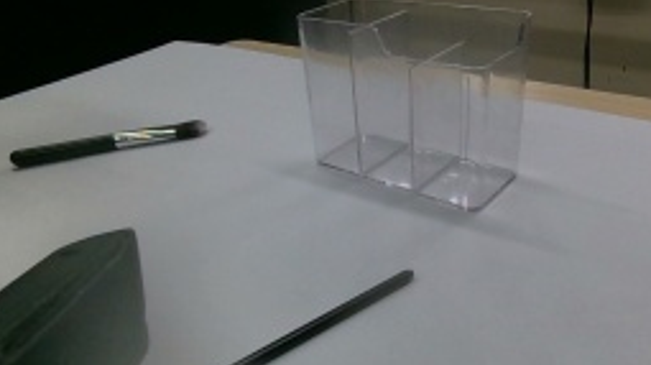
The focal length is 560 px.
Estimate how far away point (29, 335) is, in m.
0.060
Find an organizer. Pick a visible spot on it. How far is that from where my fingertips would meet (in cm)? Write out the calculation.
Where the fingertips would meet: at (405, 243), depth: about 11.2 cm
Organizer: at (412, 62), depth: about 29.5 cm
Forward = object depth - fingertip depth = 29.5 - 11.2 = 18.3 cm
Right of the fingertips: about 1.8 cm
Down from the fingertips: about -8.5 cm
Straight-line distance = sqrt(forward^2 + right^2 + down^2) = sqrt(18.3^2 + 1.8^2 + (-8.5)^2) = 20.3 cm
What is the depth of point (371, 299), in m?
0.262
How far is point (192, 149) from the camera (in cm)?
42.3
